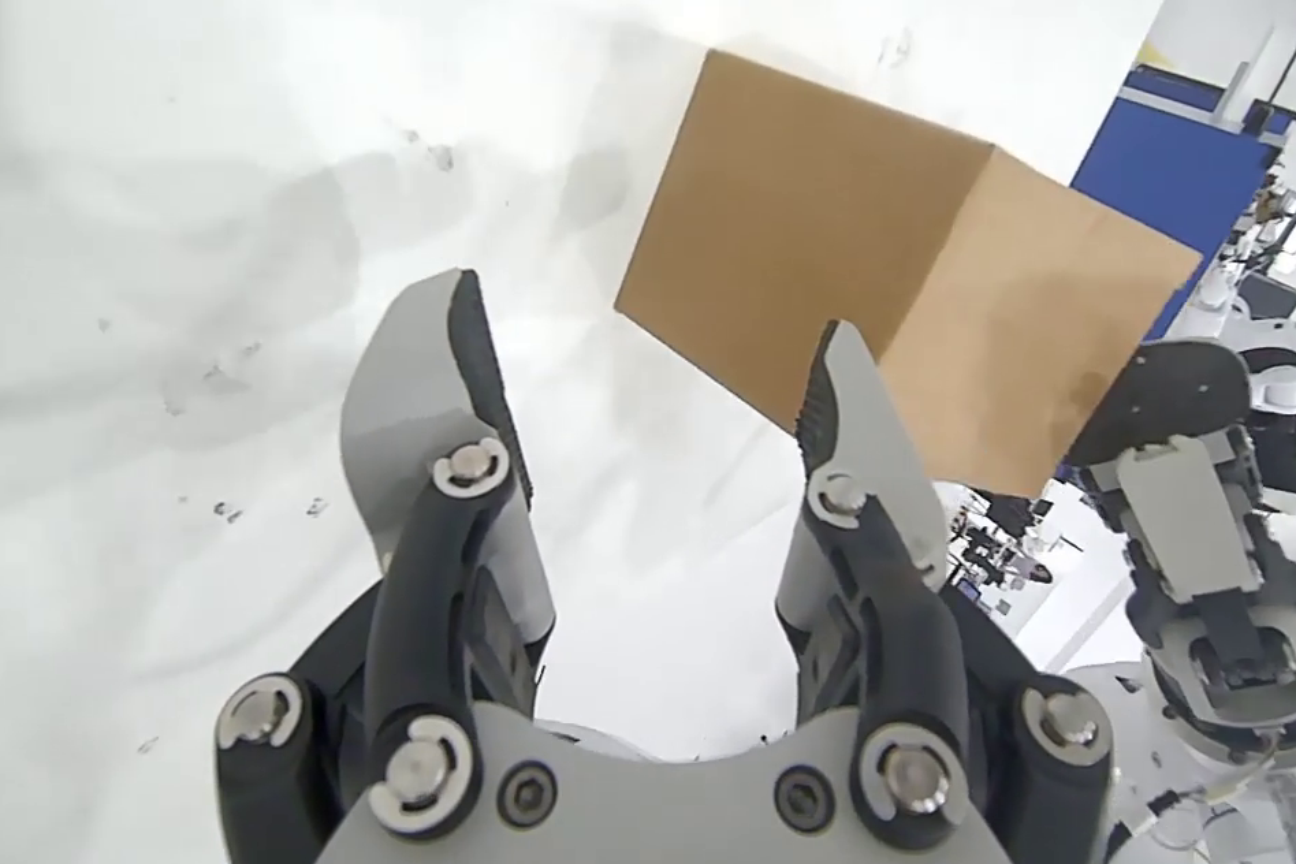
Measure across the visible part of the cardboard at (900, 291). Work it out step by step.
Actual size ≈ 14.0 cm
Endpoints: (654, 199), (1117, 372)
Size in the image = √((1117 - 654)² + (372 - 199)²) = 494 px
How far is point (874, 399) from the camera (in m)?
0.11
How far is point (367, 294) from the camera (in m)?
0.14
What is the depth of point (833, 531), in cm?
8.3
